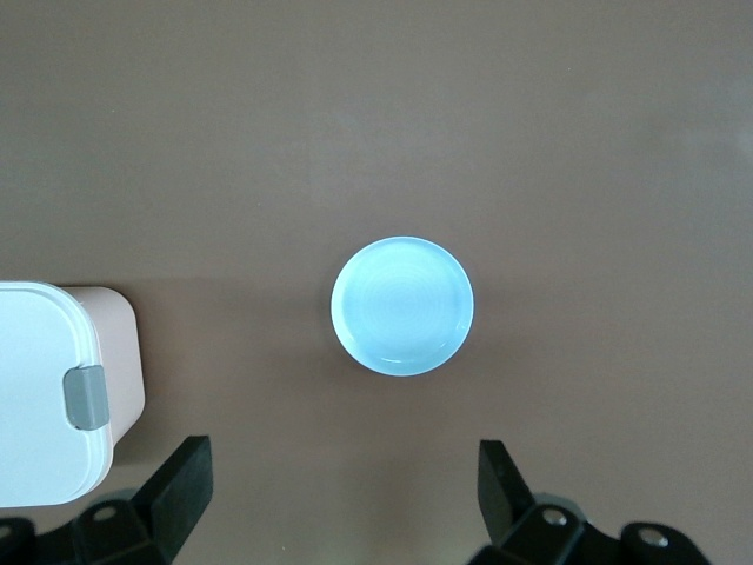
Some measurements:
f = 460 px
will need to grip the blue plate, how wide is it
Use centimeters. A rough figure will do. Tell me briefly.
The real-world width of the blue plate is close to 18 cm.
Find the depth of the blue plate. Use centimeters. A rough figure will do. Tell me briefly.
The distance from the camera to the blue plate is 60 cm.
